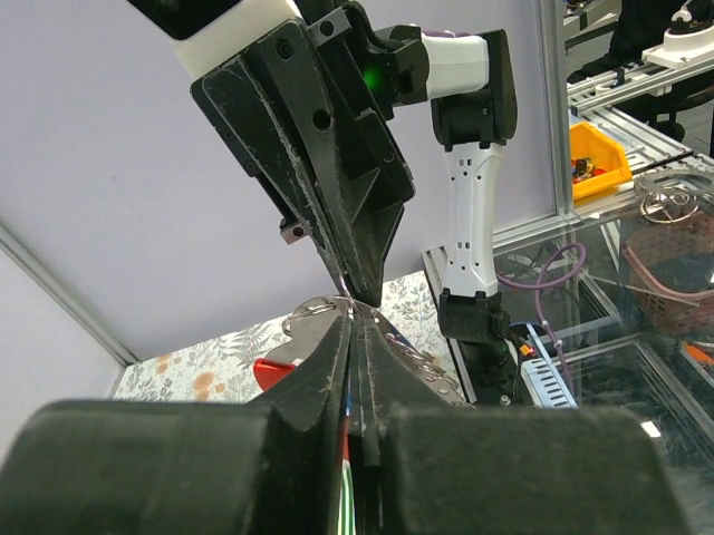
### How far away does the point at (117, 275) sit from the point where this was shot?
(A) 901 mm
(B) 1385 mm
A

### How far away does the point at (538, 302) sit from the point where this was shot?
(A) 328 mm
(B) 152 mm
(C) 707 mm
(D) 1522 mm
C

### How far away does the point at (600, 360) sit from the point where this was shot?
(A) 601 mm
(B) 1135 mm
A

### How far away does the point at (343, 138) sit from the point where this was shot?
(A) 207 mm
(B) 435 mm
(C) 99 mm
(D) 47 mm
A

